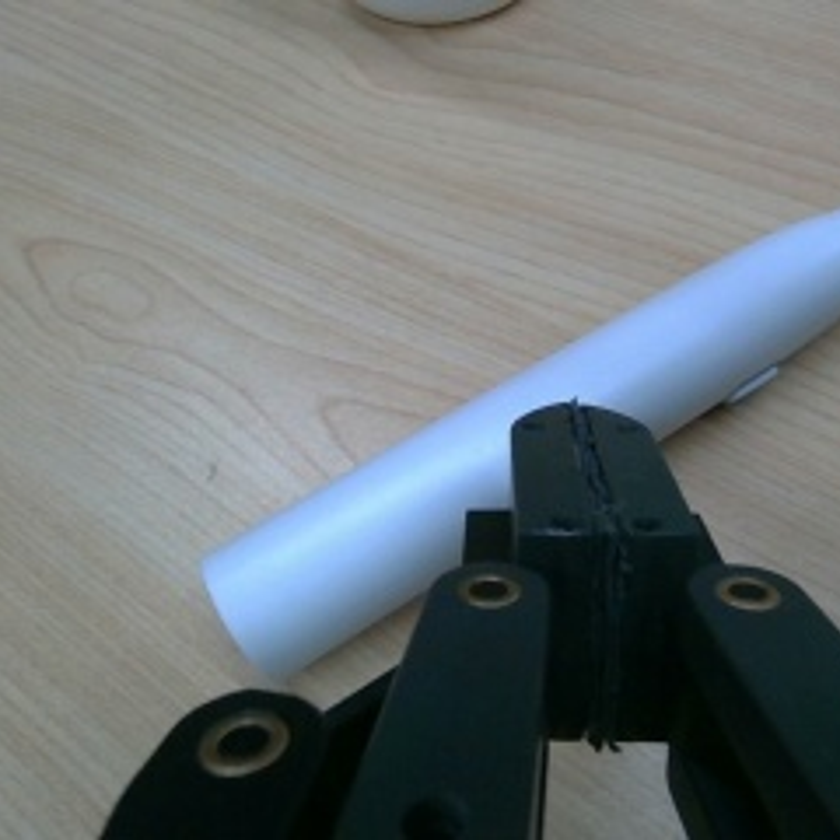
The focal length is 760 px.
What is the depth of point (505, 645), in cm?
6.3
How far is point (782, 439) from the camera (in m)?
0.154
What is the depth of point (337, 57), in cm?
22.7
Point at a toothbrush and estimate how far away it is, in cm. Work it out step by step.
Pixel: (680, 351)
Edge pixels: (637, 308), (703, 416)
Size in pixels = √((703 − 637)² + (416 − 308)²) = 127 px
Physical size ≈ 2.5 cm
Distance = focal length × physical size ÷ size in pixels = 760 × 2.5 ÷ 127 = 15.0 cm
